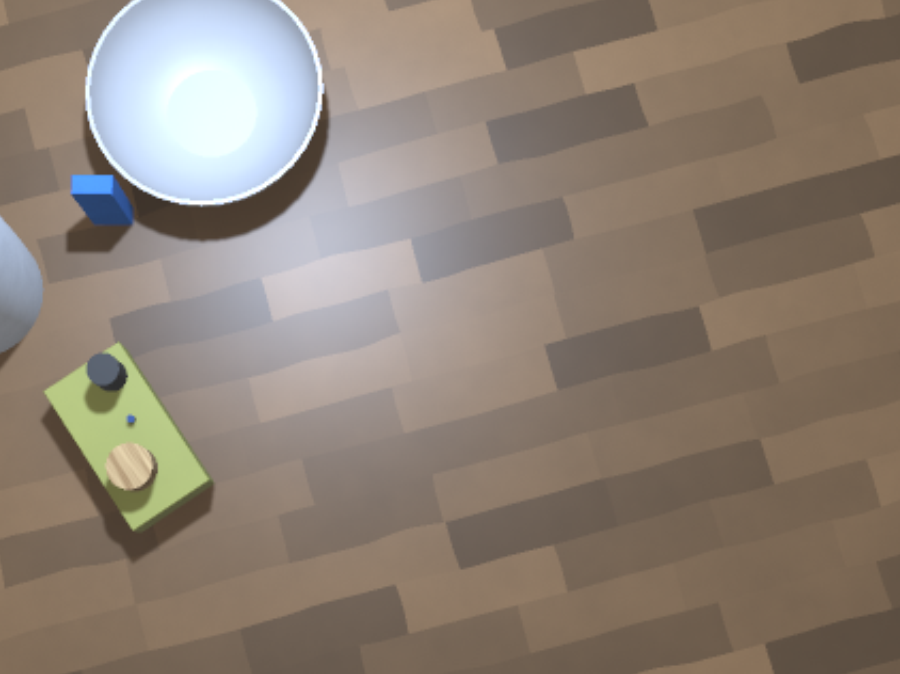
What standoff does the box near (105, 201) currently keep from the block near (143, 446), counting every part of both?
about 8.9 centimeters
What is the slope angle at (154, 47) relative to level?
about 46 degrees
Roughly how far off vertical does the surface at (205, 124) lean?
about 90 degrees
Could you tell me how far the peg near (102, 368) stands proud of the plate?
about 3.5 centimeters
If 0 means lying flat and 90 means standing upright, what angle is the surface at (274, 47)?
about 49 degrees
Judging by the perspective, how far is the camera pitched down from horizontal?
about 80 degrees
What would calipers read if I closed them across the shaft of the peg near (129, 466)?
about 3.0 centimeters
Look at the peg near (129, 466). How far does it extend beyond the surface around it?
about 2.6 centimeters
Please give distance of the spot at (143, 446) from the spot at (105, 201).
about 16.5 centimeters
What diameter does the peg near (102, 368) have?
about 2.2 centimeters
